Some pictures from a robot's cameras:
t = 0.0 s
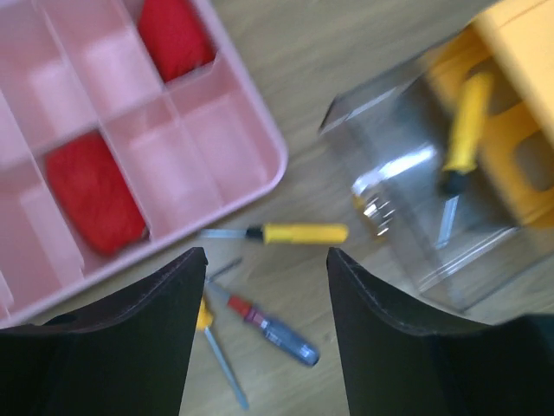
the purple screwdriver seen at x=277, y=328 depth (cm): 32
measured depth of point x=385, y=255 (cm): 35
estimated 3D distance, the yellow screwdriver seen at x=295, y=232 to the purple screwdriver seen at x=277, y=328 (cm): 9
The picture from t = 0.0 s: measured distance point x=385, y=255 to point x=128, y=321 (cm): 31
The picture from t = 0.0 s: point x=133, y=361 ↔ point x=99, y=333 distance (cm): 2
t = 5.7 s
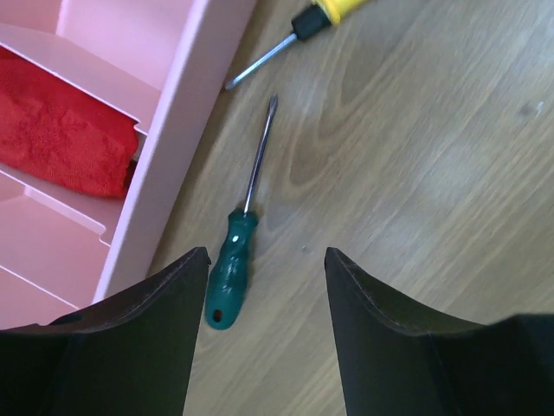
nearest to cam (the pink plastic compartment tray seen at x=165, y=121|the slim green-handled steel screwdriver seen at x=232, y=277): pink plastic compartment tray
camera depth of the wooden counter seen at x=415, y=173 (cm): 20
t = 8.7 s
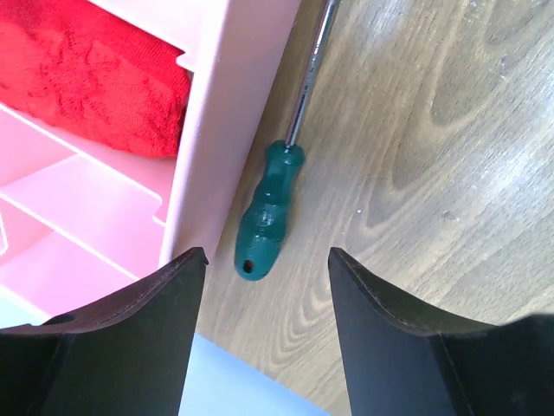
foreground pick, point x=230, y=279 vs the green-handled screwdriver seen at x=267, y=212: green-handled screwdriver seen at x=267, y=212
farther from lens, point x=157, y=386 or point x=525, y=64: point x=525, y=64
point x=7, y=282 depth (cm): 20
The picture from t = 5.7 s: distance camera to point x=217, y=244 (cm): 24
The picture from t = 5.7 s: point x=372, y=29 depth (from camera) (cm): 18
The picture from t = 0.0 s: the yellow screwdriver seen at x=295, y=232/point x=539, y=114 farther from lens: yellow screwdriver seen at x=295, y=232
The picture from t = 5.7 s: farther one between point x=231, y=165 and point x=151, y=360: point x=231, y=165
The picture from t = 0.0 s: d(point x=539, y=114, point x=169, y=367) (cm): 26
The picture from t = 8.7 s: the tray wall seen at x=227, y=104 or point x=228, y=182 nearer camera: tray wall seen at x=227, y=104
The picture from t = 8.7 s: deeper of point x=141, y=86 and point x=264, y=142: point x=264, y=142
